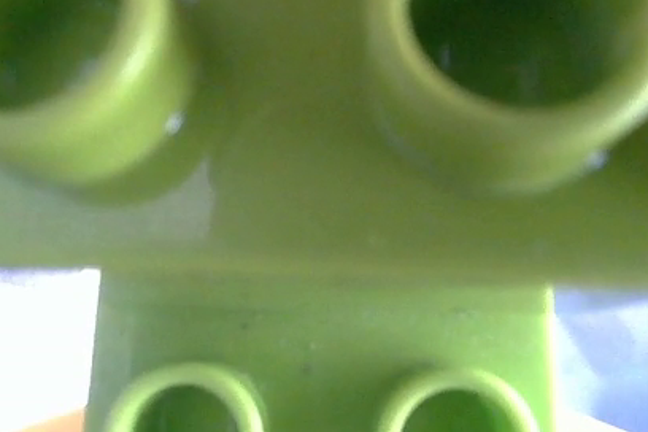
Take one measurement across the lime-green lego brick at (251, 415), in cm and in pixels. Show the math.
Real size ≈ 3.9 cm
Edges: (86, 415), (555, 415)
Apparent size = 555 - 86 = 469 px
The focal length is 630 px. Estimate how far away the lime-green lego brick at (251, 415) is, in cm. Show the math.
Depth = focal length × real size / apparent size = 630 × 3.9 / 469 = 5.2 cm
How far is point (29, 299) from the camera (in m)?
0.194
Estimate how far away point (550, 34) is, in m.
0.040
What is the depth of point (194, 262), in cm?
4.1
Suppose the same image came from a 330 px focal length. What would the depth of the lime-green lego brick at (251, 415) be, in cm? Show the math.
Depth = focal length × real size / apparent size = 330 × 3.9 / 469 = 2.7 cm
